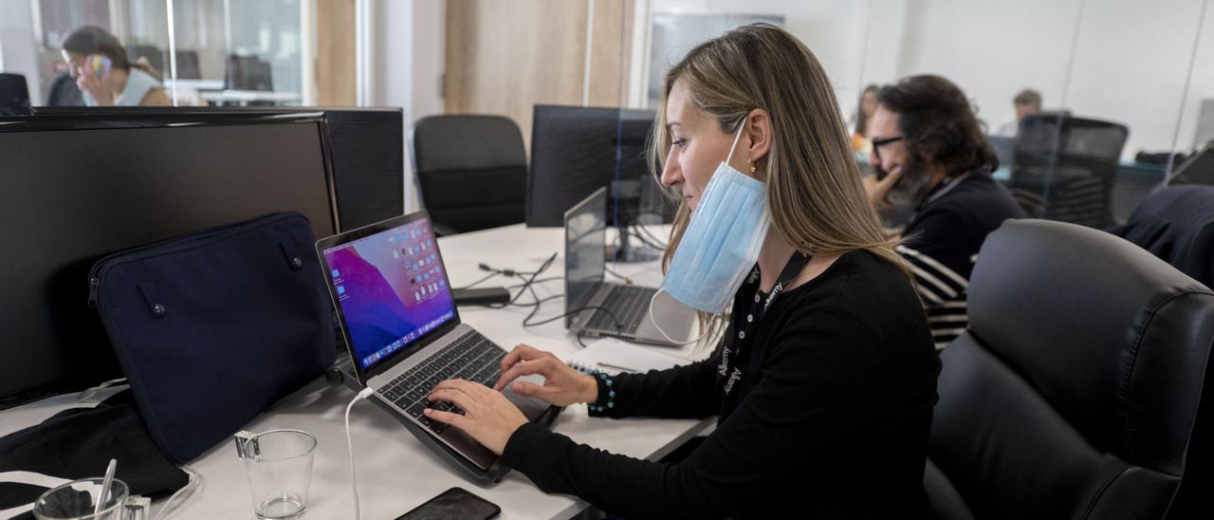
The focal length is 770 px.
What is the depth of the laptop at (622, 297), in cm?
169.2
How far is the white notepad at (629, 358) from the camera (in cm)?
143.8
